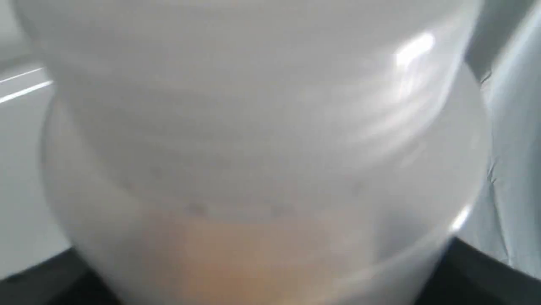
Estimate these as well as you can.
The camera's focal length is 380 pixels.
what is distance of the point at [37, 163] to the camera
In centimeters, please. 23 centimeters.
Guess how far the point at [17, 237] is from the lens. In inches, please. 9 inches.
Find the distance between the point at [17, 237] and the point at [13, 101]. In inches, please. 3 inches.
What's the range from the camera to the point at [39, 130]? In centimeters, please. 24 centimeters.
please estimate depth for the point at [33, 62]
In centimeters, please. 24 centimeters.
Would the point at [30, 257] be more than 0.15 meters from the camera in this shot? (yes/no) Yes.
